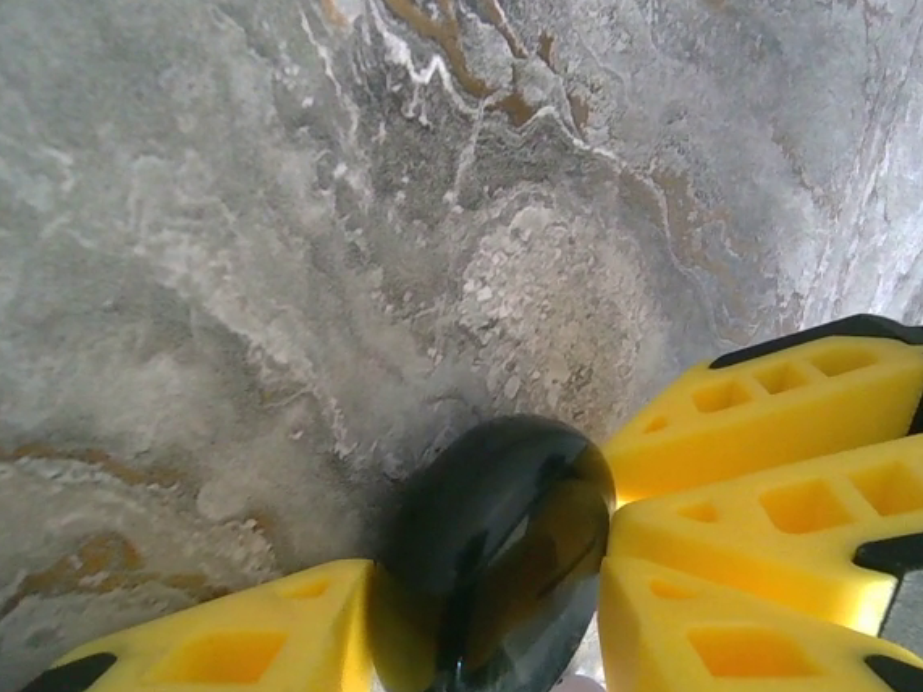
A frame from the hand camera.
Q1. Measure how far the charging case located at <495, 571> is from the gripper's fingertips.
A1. 1.1 centimeters

